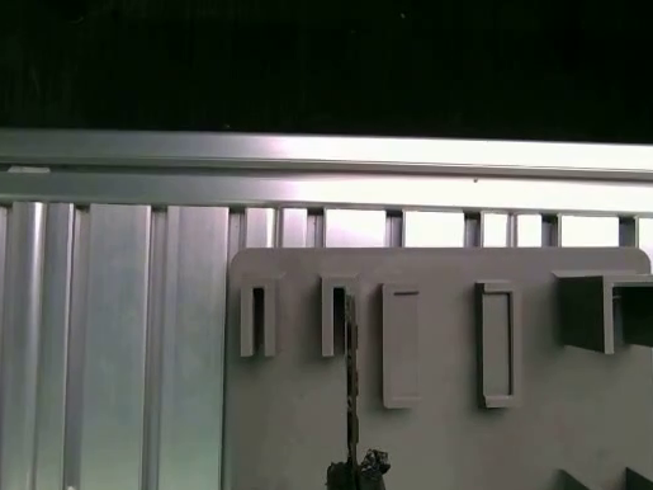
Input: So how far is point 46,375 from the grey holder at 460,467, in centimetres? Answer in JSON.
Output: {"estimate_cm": 21.1}
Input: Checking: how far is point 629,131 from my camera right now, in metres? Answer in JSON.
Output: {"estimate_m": 1.089}
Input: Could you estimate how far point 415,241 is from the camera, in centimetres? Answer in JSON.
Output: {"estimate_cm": 25.3}
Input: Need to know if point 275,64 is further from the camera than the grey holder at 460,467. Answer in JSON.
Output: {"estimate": true}
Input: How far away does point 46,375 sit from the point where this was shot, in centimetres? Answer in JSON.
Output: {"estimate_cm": 24.5}
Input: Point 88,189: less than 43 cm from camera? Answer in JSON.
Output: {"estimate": true}
